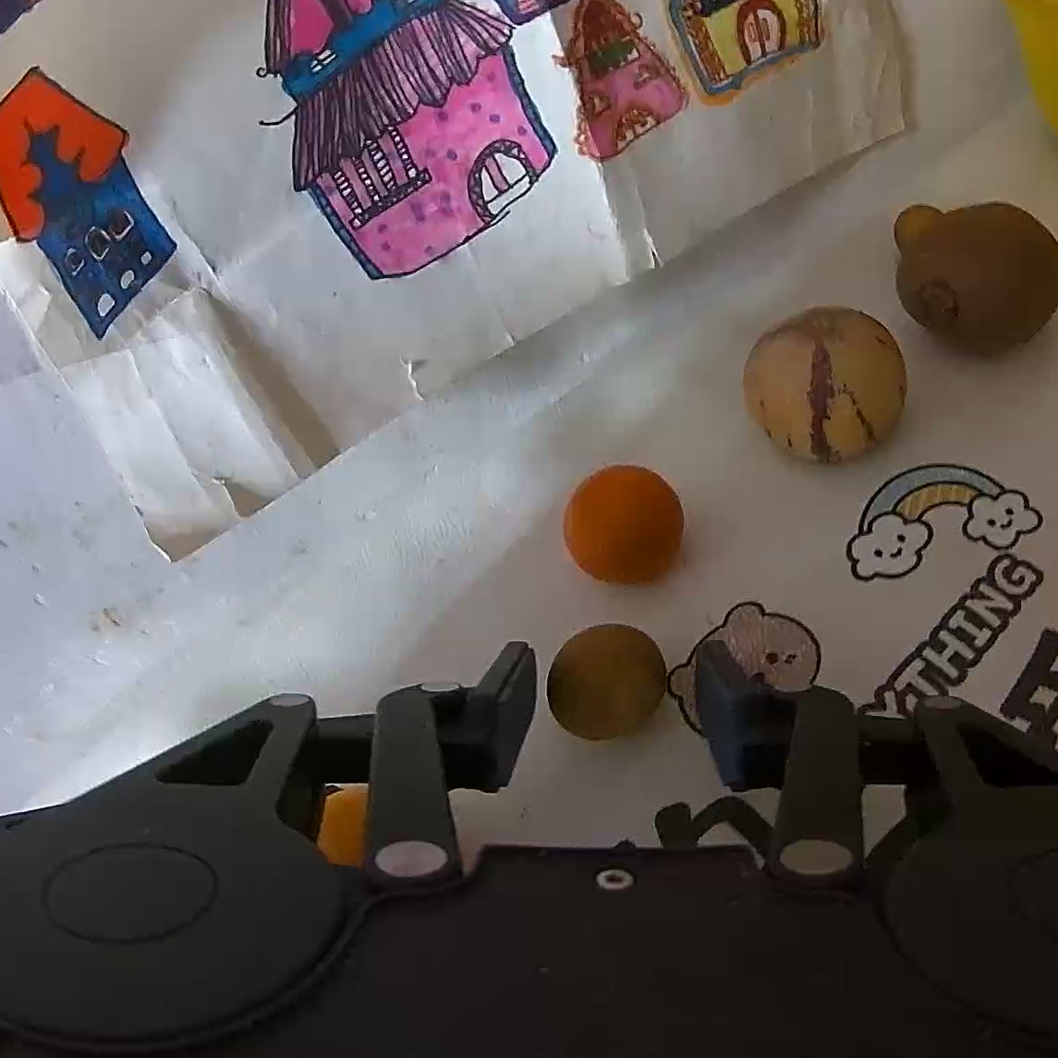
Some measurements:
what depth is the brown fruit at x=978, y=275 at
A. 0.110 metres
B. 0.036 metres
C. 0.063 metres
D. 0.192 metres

D. 0.192 metres

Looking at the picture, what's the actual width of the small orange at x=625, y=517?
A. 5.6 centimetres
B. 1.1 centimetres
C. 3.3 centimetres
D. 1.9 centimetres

C. 3.3 centimetres

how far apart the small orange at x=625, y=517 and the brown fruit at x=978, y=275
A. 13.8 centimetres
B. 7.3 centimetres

A. 13.8 centimetres

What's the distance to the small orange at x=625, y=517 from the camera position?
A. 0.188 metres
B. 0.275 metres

A. 0.188 metres

